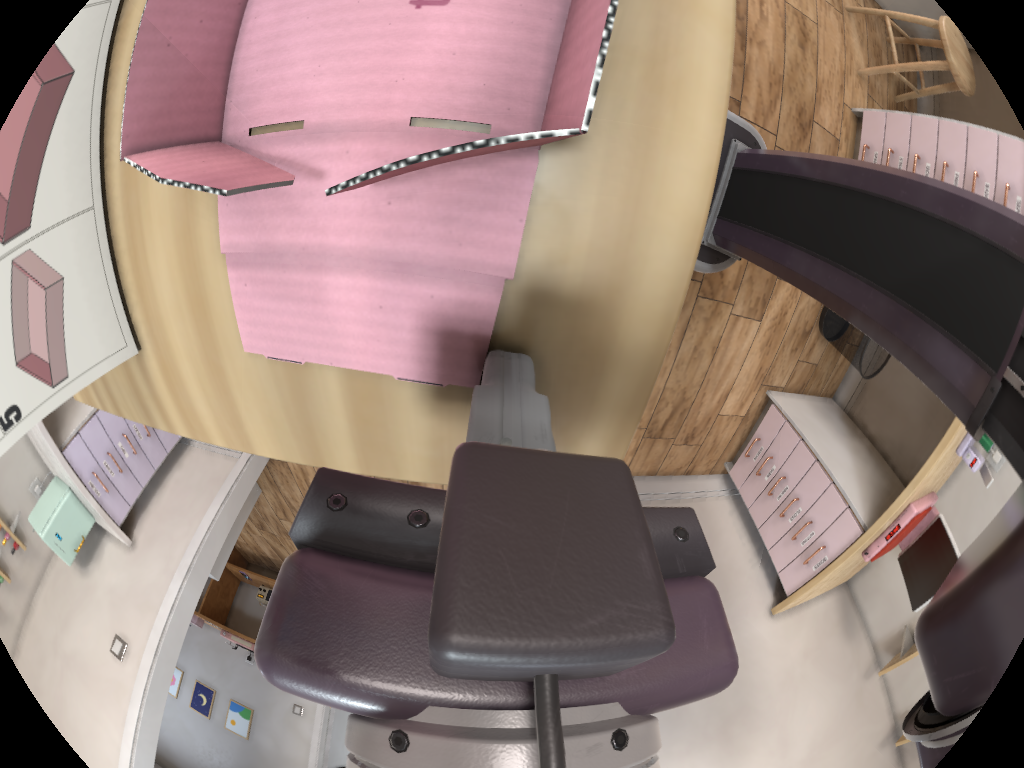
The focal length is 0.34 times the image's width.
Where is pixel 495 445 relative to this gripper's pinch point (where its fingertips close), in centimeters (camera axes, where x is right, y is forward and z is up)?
(0.0, -10.2, -1.3)

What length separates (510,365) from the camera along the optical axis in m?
0.141

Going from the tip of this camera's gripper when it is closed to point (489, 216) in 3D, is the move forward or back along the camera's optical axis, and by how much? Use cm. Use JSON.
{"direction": "back", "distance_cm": 4.0}

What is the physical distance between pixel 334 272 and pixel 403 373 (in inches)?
2.24

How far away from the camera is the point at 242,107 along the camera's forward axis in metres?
0.079

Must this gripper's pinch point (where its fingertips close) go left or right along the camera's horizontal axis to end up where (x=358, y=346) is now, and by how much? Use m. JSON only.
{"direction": "left", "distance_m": 0.068}

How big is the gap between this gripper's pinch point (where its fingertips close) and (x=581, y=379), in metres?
0.036

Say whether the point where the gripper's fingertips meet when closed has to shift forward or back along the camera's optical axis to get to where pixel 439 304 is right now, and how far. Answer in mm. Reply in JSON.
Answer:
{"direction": "back", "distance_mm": 20}

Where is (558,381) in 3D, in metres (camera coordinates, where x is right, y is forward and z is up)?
(0.022, 0.163, 0.001)

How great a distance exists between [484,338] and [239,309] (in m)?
0.128

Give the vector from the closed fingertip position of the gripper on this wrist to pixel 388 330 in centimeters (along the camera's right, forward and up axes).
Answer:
(-5.2, -1.4, 2.1)

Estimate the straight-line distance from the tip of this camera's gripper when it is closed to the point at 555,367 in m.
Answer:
0.024

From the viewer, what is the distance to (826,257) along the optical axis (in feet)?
1.056

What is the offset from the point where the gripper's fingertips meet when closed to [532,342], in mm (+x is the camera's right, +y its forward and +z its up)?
(12, -7, 15)

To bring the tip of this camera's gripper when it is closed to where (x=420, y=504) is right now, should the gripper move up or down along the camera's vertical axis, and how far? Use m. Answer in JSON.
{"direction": "down", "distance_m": 0.028}

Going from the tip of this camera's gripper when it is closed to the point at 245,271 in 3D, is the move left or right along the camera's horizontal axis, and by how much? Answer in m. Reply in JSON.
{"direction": "left", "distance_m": 0.123}

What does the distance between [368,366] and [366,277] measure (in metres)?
0.044

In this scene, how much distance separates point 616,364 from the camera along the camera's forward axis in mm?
158

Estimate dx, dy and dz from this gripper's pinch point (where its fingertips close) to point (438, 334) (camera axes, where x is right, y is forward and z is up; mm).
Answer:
(-29, -12, 19)

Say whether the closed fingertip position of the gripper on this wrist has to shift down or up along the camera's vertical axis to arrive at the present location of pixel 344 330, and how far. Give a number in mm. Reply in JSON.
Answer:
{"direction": "up", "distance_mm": 22}
